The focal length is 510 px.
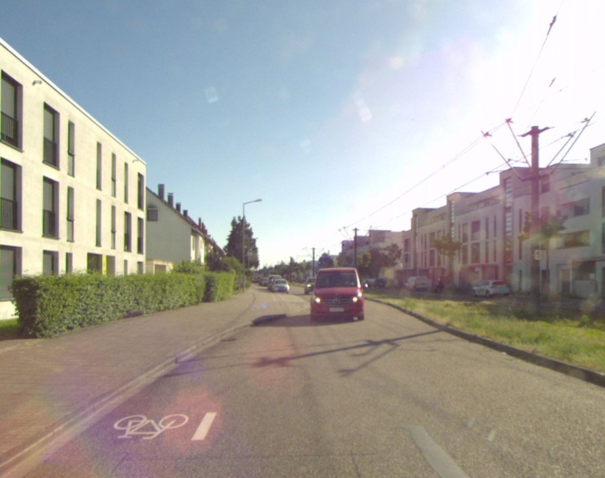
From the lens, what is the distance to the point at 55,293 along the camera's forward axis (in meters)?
12.2

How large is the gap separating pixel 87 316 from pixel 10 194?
6402 mm

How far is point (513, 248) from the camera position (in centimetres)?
4615

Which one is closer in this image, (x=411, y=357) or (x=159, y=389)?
(x=159, y=389)

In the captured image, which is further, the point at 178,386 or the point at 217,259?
the point at 217,259

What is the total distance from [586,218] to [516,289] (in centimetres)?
840

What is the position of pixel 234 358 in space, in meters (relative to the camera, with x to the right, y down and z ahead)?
(-1.45, 2.54, 10.52)

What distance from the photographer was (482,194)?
64347 mm

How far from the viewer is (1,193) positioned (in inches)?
664

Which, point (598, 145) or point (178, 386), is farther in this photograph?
point (598, 145)

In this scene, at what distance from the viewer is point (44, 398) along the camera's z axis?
6.70 meters

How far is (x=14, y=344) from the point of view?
37.4 feet

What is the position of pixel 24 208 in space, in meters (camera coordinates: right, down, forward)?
(-9.83, -1.02, 17.92)

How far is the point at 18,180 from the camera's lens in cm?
1786

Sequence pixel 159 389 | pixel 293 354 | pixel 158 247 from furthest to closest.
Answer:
pixel 158 247 > pixel 293 354 > pixel 159 389

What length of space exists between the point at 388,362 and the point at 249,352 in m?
3.55

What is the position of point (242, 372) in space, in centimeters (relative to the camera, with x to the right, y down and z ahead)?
(-110, 241, 893)

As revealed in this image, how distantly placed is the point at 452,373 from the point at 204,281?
19529 mm

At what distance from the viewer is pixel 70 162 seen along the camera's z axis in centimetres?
2215

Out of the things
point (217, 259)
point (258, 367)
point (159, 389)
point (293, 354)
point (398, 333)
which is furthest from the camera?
point (217, 259)

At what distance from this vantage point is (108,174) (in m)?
26.8

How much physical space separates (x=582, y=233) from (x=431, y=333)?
41.0 meters

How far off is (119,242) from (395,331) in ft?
63.7
